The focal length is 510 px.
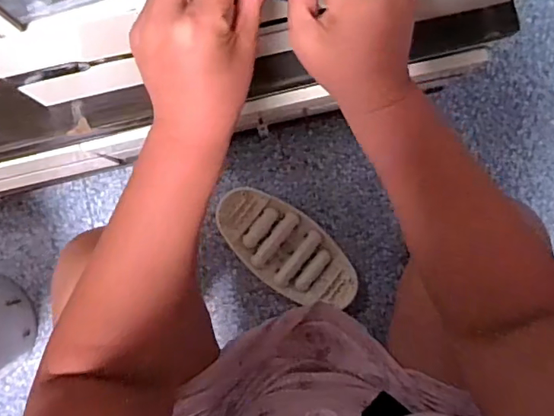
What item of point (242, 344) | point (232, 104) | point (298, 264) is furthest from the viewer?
point (298, 264)

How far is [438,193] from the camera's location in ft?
1.287

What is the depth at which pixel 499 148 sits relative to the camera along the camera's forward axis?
89.8cm

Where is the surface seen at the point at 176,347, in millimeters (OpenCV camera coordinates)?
(-82, 113, 411)

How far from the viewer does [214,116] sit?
360 mm

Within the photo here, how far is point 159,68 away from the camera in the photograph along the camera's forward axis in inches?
13.64

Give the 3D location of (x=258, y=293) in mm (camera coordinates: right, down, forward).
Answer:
(-33, 150, 890)

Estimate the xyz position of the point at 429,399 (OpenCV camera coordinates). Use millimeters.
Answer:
(144, 181, 480)

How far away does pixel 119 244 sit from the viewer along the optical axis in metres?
0.376

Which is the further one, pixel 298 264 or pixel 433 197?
pixel 298 264

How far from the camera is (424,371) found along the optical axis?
0.490m

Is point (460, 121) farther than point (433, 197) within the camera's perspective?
Yes

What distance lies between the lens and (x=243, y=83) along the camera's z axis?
1.208 feet

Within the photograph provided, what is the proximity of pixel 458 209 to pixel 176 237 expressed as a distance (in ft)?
0.715

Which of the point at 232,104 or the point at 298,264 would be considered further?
the point at 298,264

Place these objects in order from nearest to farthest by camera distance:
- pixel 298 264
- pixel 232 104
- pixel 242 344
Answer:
1. pixel 232 104
2. pixel 242 344
3. pixel 298 264

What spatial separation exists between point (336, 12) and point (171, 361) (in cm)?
28.9

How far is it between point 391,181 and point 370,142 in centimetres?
3.6

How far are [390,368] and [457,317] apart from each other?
0.457 ft

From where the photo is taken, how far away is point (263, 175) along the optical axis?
904mm

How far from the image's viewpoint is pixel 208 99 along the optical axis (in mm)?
349

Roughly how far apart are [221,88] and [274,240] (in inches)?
21.33

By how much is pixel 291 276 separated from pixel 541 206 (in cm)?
45.6
